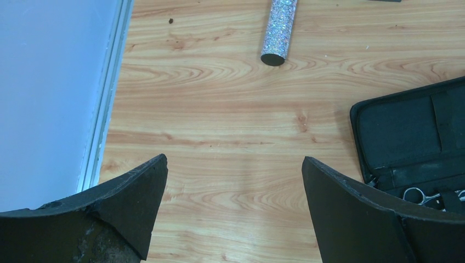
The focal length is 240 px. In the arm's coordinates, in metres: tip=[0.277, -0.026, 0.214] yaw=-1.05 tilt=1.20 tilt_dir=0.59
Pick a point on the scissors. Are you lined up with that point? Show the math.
Scissors: at (426, 198)
Spot straight below the gripper: (258, 188)
Error right in the picture ≈ 0.210 m
Error up in the picture ≈ -0.016 m
Picture right, in the arm's axes = (cos(yaw), sin(yaw)) = (cos(-1.05), sin(-1.05)) = (0.498, -0.867)
Picture up, in the arm's axes = (-sin(yaw), cos(yaw)) = (0.867, 0.498)
Move = error right × picture right + error up × picture up = 0.210 × (0.498, -0.867) + (-0.016) × (0.867, 0.498) = (0.091, -0.190) m
Goal = tip + move = (0.277, -0.026) + (0.091, -0.190) = (0.368, -0.216) m
Length of the move = √(0.091² + (-0.190)²) = 0.211 m
Lined up (within 0.02 m)? 0.211 ≥ 0.02, so no
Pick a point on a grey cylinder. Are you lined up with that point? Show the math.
Grey cylinder: at (278, 32)
Spot straight below the gripper: (258, 188)
Error right in the picture ≈ 0.037 m
Error up in the picture ≈ 0.228 m
Picture right, in the arm's axes = (cos(yaw), sin(yaw)) = (cos(-1.05), sin(-1.05)) = (0.498, -0.867)
Picture up, in the arm's axes = (-sin(yaw), cos(yaw)) = (0.867, 0.498)
Move = error right × picture right + error up × picture up = 0.037 × (0.498, -0.867) + 0.228 × (0.867, 0.498) = (0.216, 0.081) m
Goal = tip + move = (0.277, -0.026) + (0.216, 0.081) = (0.493, 0.055) m
Length of the move = √(0.216² + 0.081²) = 0.231 m
Lined up (within 0.02 m)? 0.231 ≥ 0.02, so no
